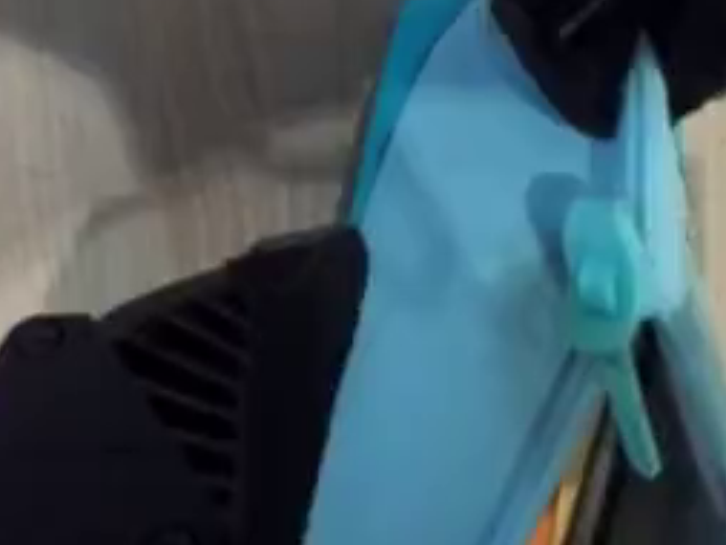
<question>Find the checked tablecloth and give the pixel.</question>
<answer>I don't see any checked tablecloth in this image.</answer>
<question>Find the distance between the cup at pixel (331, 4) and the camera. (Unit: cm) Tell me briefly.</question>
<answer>I'd need a view that shows the cup, and this one doesn't.</answer>
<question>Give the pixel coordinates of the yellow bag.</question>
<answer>I don't see the yellow bag anywhere in the frame.</answer>
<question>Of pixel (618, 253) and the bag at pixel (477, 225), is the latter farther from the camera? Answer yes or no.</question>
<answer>yes</answer>
